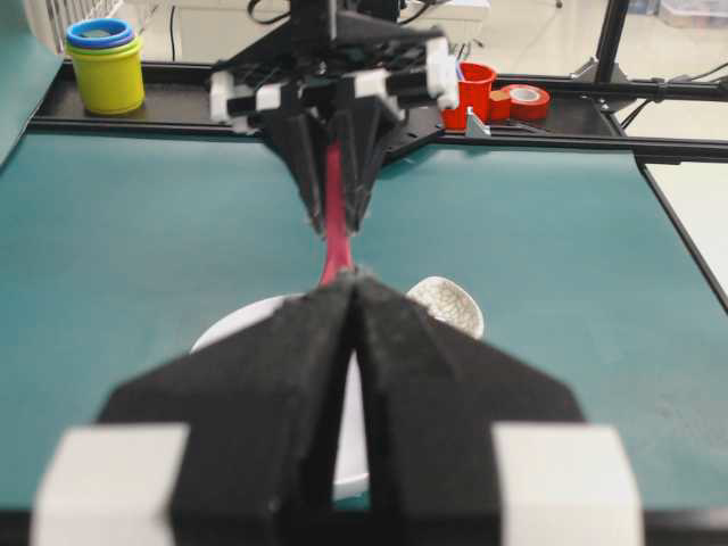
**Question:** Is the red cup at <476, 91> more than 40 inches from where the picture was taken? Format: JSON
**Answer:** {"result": false}

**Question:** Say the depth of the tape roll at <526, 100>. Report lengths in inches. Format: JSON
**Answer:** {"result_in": 32.9}

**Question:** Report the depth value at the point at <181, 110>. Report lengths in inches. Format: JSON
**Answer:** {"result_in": 32.0}

